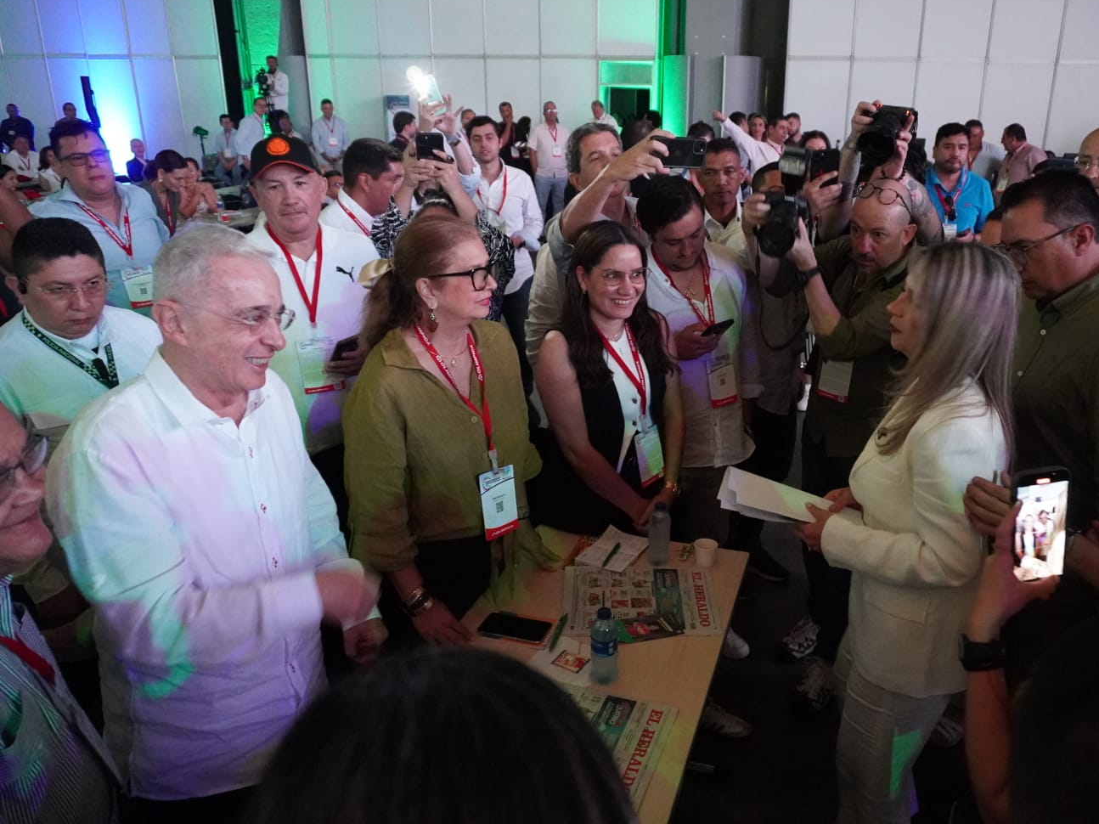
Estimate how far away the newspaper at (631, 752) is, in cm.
162.8
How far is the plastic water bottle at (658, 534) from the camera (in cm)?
227.7
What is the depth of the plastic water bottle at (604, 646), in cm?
175.8
